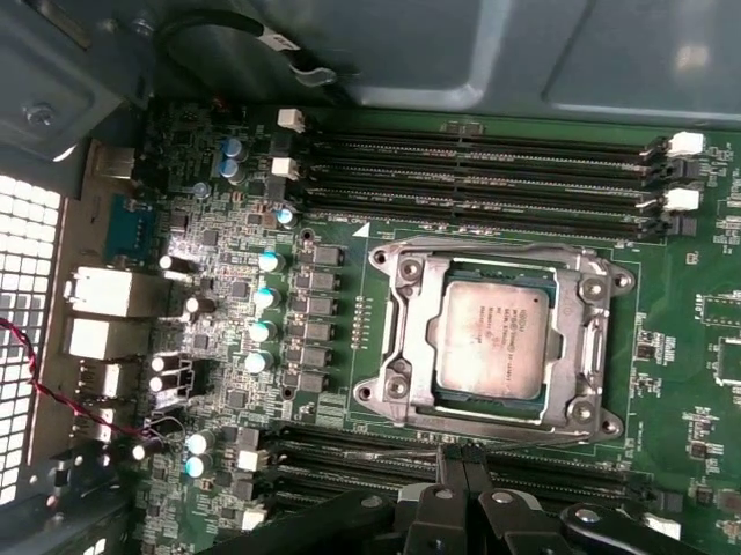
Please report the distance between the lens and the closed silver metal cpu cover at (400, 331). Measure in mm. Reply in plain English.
The distance from the camera to the closed silver metal cpu cover at (400, 331) is 179 mm.
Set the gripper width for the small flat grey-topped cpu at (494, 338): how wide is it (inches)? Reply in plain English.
The breadth of the small flat grey-topped cpu at (494, 338) is about 1.6 in.
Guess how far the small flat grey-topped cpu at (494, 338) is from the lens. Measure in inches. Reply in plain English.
The small flat grey-topped cpu at (494, 338) appears at a camera distance of 6.8 in.
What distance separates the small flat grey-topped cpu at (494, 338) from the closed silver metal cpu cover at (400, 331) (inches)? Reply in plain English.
The straight-line distance between the small flat grey-topped cpu at (494, 338) and the closed silver metal cpu cover at (400, 331) is 1.4 in.
